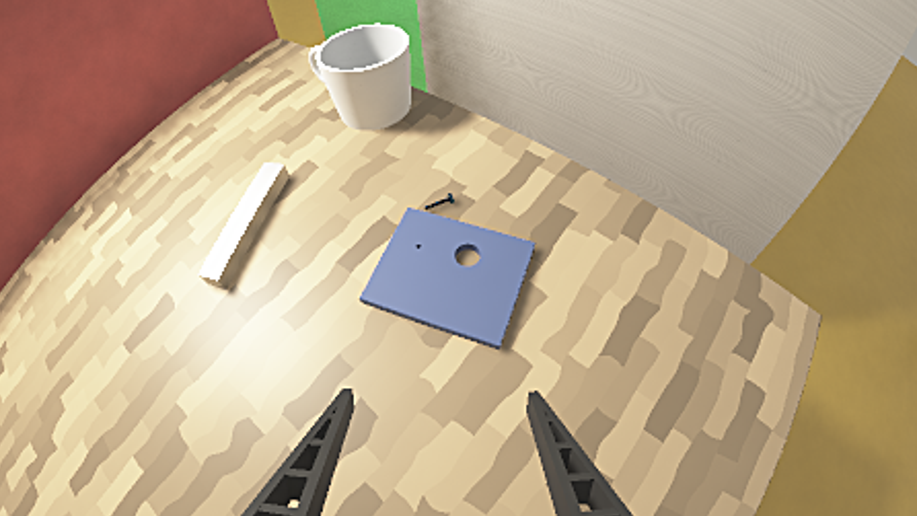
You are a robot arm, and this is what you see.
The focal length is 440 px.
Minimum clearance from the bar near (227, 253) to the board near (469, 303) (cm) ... 13.1
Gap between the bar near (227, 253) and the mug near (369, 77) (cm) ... 8.6
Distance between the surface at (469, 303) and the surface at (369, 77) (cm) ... 23.5
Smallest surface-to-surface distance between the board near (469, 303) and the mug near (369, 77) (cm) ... 12.2
